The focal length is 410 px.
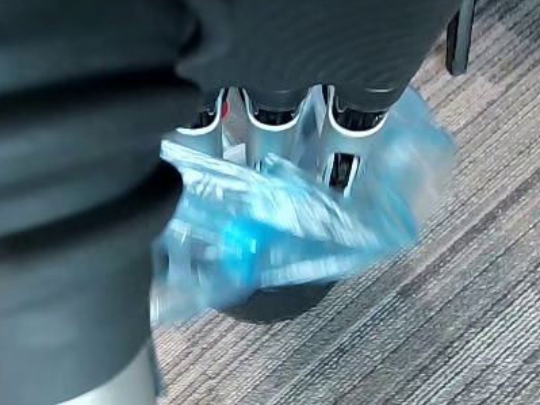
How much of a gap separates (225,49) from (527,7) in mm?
549

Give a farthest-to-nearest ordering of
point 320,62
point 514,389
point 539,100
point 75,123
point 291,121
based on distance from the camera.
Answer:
point 539,100 > point 514,389 > point 291,121 > point 320,62 > point 75,123

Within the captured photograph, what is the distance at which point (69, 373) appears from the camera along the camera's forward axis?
60mm

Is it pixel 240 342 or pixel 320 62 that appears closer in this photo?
pixel 320 62

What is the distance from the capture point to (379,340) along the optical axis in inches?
14.67

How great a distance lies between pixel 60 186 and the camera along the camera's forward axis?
48mm

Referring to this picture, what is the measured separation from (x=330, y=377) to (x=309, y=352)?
2.9 centimetres

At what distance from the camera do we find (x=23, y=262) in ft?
0.159

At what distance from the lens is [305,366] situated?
0.376 meters

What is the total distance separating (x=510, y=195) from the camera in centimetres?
40.4

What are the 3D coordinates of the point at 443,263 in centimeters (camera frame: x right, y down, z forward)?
(16.1, 5.8, 39.2)

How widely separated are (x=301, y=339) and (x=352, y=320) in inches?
2.04

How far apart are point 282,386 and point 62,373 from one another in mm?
348

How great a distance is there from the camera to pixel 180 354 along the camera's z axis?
0.409 metres

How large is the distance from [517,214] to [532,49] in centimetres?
19.1

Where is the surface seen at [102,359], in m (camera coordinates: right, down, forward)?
(-0.026, 0.025, 0.062)

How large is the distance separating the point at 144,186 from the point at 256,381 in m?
0.363

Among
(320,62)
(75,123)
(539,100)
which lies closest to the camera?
(75,123)

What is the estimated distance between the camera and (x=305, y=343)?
0.386 meters

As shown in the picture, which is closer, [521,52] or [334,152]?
[334,152]

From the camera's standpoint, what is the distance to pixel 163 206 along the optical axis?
6.1 centimetres

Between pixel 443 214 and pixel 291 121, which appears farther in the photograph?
pixel 443 214

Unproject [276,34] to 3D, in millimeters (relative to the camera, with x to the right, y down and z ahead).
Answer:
(1, -27, 67)
